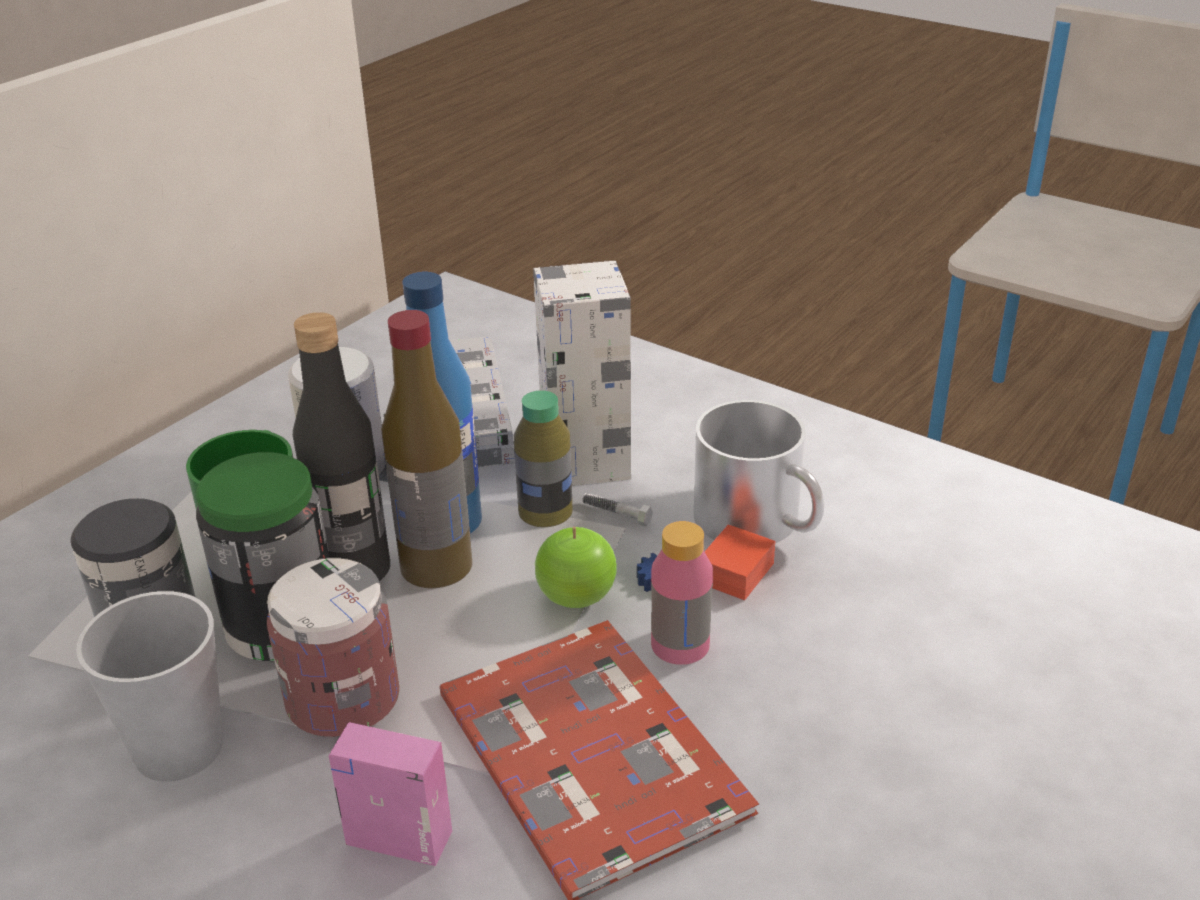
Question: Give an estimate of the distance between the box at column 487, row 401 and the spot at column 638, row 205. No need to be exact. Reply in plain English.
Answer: Roughly 2.7m in a straight line.

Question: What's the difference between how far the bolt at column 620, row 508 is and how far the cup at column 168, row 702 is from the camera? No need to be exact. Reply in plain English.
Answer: Roughly 0.3m farther from the camera.

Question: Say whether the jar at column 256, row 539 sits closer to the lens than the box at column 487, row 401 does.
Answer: Yes.

